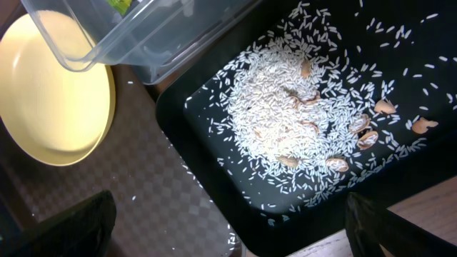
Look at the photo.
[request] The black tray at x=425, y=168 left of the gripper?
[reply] No
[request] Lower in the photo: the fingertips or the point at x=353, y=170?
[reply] In the photo, the fingertips appear lower than the point at x=353, y=170.
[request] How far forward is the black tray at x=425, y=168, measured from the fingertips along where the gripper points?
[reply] Around 8 centimeters forward.
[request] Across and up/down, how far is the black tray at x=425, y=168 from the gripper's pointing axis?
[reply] It's 16 centimeters right and 3 centimeters down.
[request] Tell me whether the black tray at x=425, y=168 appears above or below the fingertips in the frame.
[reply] The black tray at x=425, y=168 appears above the fingertips in the frame.
